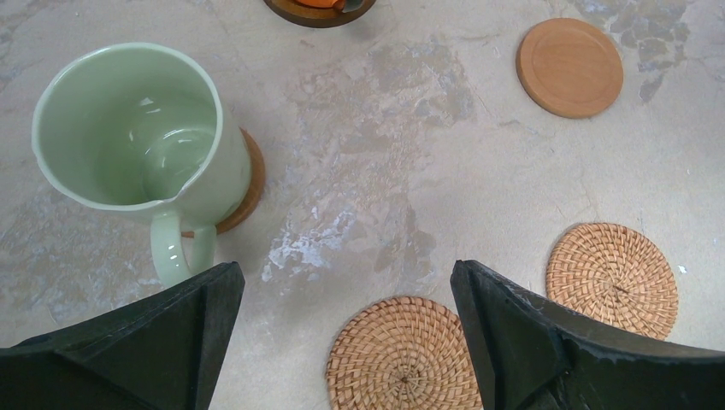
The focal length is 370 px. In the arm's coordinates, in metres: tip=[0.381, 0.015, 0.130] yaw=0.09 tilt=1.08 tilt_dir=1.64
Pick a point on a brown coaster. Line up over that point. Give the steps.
Brown coaster: at (248, 205)
Spot straight below the gripper: (349, 284)
Error right in the image: about -0.072 m
Error up in the image: about 0.054 m
Image right, in the arm's axes = (cos(yaw), sin(yaw)) = (cos(0.09), sin(0.09)) = (0.996, 0.090)
Image up, in the arm's axes = (-sin(yaw), cos(yaw)) = (-0.090, 0.996)
Move = error right * image right + error up * image up = -0.072 * (0.996, 0.090) + 0.054 * (-0.090, 0.996) = (-0.077, 0.047) m
Target = tip + move = (0.381, 0.015) + (-0.077, 0.047) = (0.304, 0.062) m
Length of the move = sqrt((-0.077)^2 + 0.047^2) = 0.090 m
Lined up to begin with (within 0.02 m)? 0.090 >= 0.02, so no
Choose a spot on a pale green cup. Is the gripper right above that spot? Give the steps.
Pale green cup: at (139, 147)
Spot straight below the gripper: (349, 284)
Error right in the image: about -0.139 m
Error up in the image: about 0.085 m
Image right, in the arm's axes = (cos(yaw), sin(yaw)) = (cos(0.09), sin(0.09)) = (0.996, 0.090)
Image up, in the arm's axes = (-sin(yaw), cos(yaw)) = (-0.090, 0.996)
Move = error right * image right + error up * image up = -0.139 * (0.996, 0.090) + 0.085 * (-0.090, 0.996) = (-0.146, 0.072) m
Target = tip + move = (0.381, 0.015) + (-0.146, 0.072) = (0.235, 0.087) m
Length of the move = sqrt((-0.146)^2 + 0.072^2) = 0.163 m
Lined up (within 0.02 m)? 0.163 >= 0.02, so no
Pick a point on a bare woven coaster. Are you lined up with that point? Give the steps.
Bare woven coaster: at (610, 278)
Spot straight below the gripper: (349, 284)
Error right in the image: about 0.192 m
Error up in the image: about 0.005 m
Image right, in the arm's axes = (cos(yaw), sin(yaw)) = (cos(0.09), sin(0.09)) = (0.996, 0.090)
Image up, in the arm's axes = (-sin(yaw), cos(yaw)) = (-0.090, 0.996)
Move = error right * image right + error up * image up = 0.192 * (0.996, 0.090) + 0.005 * (-0.090, 0.996) = (0.191, 0.022) m
Target = tip + move = (0.381, 0.015) + (0.191, 0.022) = (0.572, 0.037) m
Length of the move = sqrt(0.191^2 + 0.022^2) = 0.192 m
Lined up (within 0.02 m)? 0.192 >= 0.02, so no
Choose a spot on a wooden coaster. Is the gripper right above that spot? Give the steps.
Wooden coaster: at (569, 70)
Spot straight below the gripper: (349, 284)
Error right in the image: about 0.179 m
Error up in the image: about 0.174 m
Image right, in the arm's axes = (cos(yaw), sin(yaw)) = (cos(0.09), sin(0.09)) = (0.996, 0.090)
Image up, in the arm's axes = (-sin(yaw), cos(yaw)) = (-0.090, 0.996)
Move = error right * image right + error up * image up = 0.179 * (0.996, 0.090) + 0.174 * (-0.090, 0.996) = (0.163, 0.189) m
Target = tip + move = (0.381, 0.015) + (0.163, 0.189) = (0.544, 0.204) m
Length of the move = sqrt(0.163^2 + 0.189^2) = 0.250 m
Lined up (within 0.02 m)? 0.250 >= 0.02, so no
